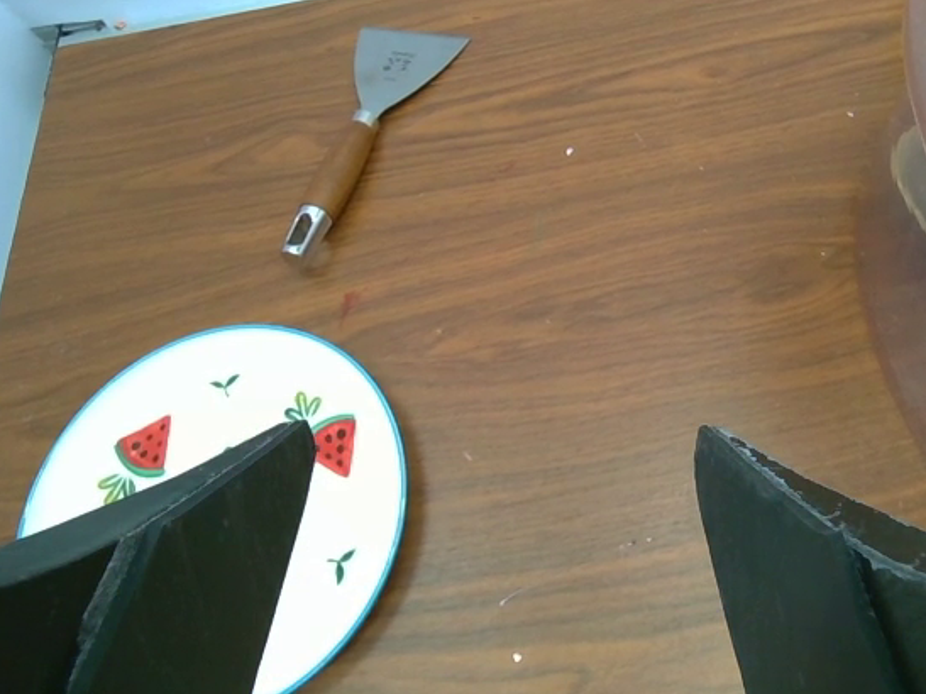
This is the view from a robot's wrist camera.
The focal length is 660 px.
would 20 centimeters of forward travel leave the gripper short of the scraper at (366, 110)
yes

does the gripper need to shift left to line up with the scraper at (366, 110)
yes

